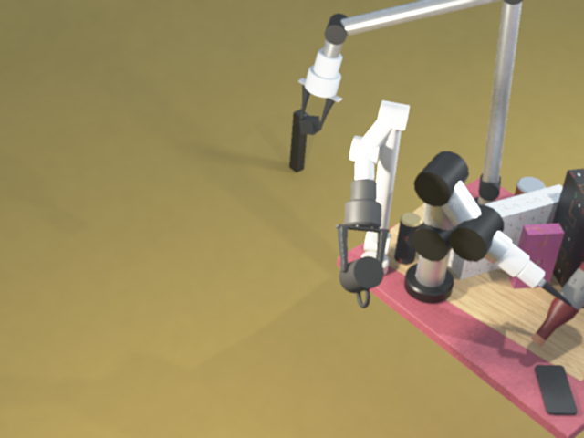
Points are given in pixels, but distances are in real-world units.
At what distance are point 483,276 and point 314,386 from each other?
2.460 ft

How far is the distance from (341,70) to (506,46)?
206.7 centimetres

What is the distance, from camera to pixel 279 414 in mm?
3072

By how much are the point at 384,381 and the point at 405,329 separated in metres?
0.236

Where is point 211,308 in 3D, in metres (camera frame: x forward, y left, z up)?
(3.384, 0.258, -0.287)

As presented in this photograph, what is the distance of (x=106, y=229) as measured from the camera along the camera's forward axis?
11.961 feet

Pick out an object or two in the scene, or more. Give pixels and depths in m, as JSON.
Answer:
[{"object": "can", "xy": [405, 239], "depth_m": 2.604}, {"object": "box", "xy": [539, 249], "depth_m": 2.541}]

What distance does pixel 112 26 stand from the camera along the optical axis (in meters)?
4.685

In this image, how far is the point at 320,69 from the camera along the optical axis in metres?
2.648

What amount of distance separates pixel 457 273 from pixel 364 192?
1.631ft

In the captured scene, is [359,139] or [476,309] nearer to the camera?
[359,139]

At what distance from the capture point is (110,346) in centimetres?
323.5

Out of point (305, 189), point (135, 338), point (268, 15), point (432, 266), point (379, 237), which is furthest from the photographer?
point (268, 15)

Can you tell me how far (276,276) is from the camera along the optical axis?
11.550 ft

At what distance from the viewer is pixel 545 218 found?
262.4cm

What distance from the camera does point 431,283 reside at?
2.546 m

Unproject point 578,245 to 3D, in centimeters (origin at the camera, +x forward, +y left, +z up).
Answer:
(252.6, -68.1, -6.2)

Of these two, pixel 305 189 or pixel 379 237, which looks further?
pixel 305 189
